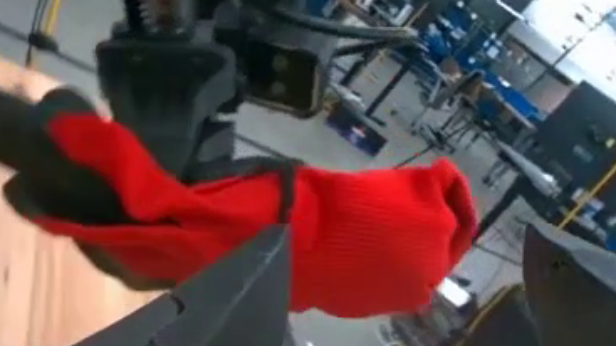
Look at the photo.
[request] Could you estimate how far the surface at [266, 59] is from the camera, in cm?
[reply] 29.8 cm
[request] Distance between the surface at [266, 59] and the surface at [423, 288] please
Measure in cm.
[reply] 15.3 cm
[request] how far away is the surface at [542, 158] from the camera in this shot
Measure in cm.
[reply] 295.3 cm
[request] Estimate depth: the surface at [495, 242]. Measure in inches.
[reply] 184.0 in
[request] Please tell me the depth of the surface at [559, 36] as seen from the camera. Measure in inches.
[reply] 194.7 in
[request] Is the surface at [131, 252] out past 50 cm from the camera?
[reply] no
